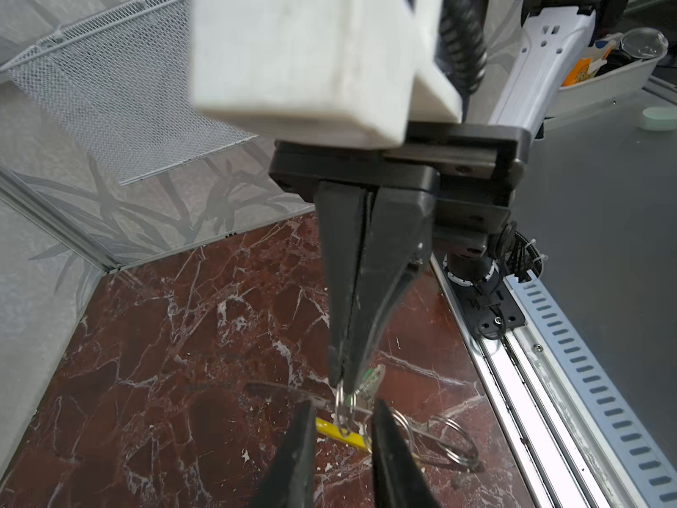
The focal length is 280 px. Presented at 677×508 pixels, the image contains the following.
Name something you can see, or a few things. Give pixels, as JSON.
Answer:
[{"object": "sleeve", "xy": [335, 432]}, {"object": "green-tagged key", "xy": [371, 377]}]

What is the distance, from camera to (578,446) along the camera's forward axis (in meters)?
0.29

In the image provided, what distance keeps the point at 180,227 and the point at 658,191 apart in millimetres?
930

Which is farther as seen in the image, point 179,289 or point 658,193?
point 179,289

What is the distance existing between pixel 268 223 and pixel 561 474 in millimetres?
590

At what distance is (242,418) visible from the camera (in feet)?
1.30

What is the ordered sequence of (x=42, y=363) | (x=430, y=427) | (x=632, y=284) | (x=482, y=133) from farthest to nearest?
(x=42, y=363), (x=632, y=284), (x=430, y=427), (x=482, y=133)

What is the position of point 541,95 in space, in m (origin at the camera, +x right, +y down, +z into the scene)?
(0.218, -0.159, 0.301)

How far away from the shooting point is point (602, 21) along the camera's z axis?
0.29m

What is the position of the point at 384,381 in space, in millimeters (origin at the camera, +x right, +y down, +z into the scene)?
(62, 158, 379)

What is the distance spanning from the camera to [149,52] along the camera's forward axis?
1.427ft

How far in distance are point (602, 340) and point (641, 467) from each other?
4.82 inches

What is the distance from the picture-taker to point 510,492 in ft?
0.94

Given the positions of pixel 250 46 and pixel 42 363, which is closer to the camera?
pixel 250 46

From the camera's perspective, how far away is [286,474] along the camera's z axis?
6.5 cm

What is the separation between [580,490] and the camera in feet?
0.90

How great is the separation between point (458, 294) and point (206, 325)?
1.397ft

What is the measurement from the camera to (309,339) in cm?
44.4
